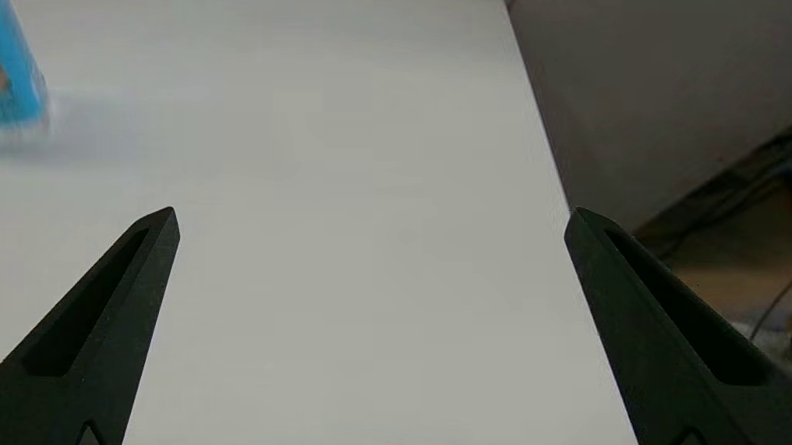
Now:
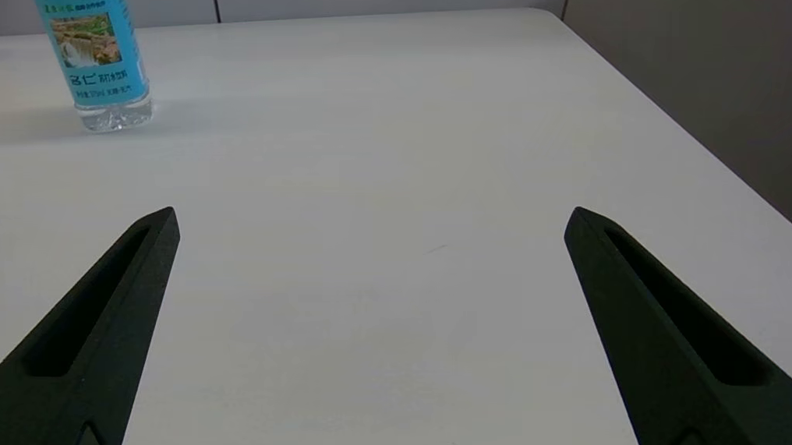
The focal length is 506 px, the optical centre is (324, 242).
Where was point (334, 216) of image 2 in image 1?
[237, 304]
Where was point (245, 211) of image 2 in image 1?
hidden
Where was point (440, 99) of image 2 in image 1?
[346, 144]
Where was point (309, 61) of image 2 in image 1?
[221, 52]
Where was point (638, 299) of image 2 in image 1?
on the gripper
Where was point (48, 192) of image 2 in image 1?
out of view
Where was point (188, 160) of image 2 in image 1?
[92, 205]
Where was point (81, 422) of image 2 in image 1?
on the gripper
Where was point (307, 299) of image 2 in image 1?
[210, 404]
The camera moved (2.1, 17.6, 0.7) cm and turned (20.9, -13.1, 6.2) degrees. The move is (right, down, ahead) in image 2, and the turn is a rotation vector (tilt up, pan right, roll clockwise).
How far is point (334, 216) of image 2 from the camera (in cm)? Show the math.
In image 1: (237, 304)
Lens distortion: small
With the camera's turn undone = (237, 304) rotated by (-20.9, 13.1, -6.2) degrees = (370, 512)
Parallax in y = 512 - 216 = 296 px
Pixels from centre = 512 - 242 = 270 px
Depth = (focal length · move down - pixels from centre · move ahead) / parallax = (506 · 17.6 - 270 · 0.7) / 296 = (8905.6 - 189) / 296 = 8716.6 / 296 = 29.4 cm
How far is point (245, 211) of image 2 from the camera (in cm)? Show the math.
In image 1: hidden, so can't triangulate
Depth by eye ≈ 30.2 cm
